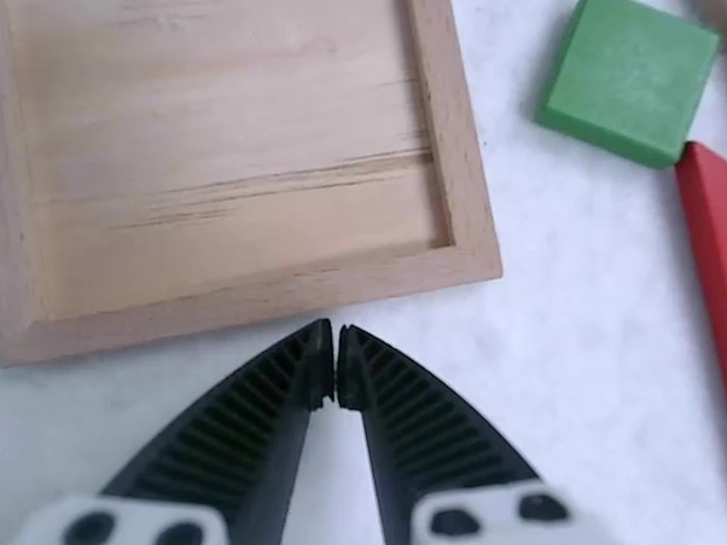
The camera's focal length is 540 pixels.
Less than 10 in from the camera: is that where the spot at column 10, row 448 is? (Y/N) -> Y
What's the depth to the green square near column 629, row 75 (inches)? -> It's roughly 5.1 in from the lens.
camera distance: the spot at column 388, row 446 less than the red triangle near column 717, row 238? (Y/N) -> Y
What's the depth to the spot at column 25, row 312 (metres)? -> Maybe 0.134 m.
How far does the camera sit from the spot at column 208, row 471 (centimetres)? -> Roughly 8.6 cm from the viewpoint.
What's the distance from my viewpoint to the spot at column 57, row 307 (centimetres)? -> I'd estimate 13.4 cm.
